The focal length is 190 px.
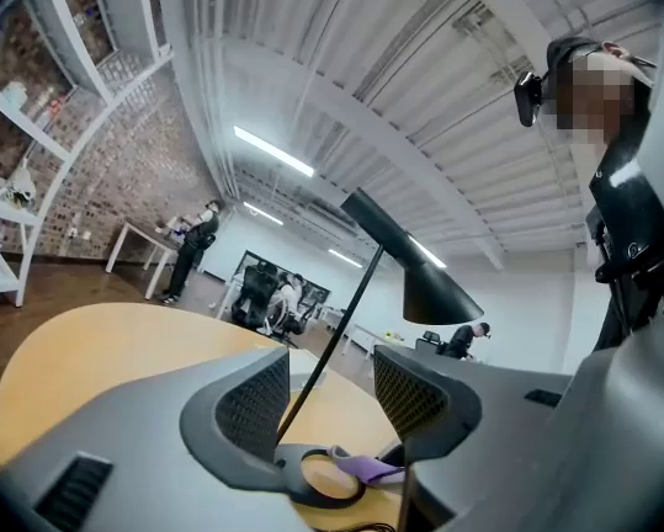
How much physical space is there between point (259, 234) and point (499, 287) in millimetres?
5480

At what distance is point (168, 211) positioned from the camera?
2.558 metres

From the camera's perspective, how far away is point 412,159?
5.904 ft

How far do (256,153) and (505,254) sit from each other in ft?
16.343

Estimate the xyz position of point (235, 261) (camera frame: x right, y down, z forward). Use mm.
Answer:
(-2608, -86, 4746)

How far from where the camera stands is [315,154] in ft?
8.486

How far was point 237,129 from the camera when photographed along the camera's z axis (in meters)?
1.801

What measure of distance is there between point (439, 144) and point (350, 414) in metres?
2.381

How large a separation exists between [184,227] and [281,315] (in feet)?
6.273

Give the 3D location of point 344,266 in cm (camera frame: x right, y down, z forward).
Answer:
(34.4, 1.9, 521.3)

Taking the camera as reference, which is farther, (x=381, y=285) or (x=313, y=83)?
(x=381, y=285)

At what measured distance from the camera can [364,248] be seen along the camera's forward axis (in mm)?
4874

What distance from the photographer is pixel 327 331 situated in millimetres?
5309

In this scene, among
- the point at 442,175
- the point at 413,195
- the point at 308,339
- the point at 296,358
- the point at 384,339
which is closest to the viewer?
the point at 296,358

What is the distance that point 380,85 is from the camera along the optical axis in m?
1.264

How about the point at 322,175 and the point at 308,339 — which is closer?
the point at 322,175

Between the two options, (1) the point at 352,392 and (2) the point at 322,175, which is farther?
(2) the point at 322,175

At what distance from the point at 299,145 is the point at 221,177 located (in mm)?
2489

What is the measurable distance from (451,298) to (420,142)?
2180 millimetres

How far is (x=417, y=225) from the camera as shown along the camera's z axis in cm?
331.5

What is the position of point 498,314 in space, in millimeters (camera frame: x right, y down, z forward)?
(2720, 864, 2434)

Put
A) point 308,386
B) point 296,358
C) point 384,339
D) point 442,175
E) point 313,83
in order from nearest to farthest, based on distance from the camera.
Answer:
point 308,386
point 296,358
point 313,83
point 442,175
point 384,339

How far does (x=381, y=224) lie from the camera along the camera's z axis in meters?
0.272
